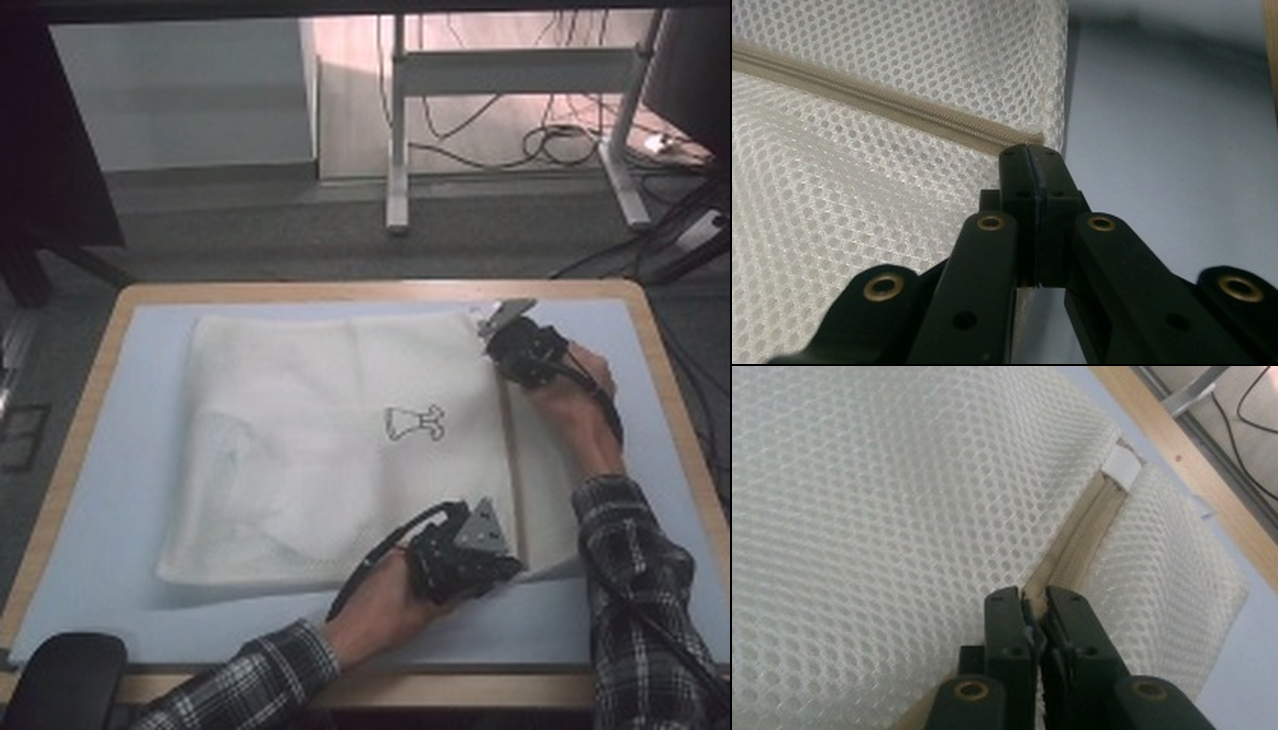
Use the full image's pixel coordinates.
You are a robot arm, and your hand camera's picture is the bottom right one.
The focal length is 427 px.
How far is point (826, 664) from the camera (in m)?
0.101
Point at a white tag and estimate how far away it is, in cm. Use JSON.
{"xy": [1122, 460], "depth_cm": 15.5}
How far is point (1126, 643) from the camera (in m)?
0.111
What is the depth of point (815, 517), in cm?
11.2
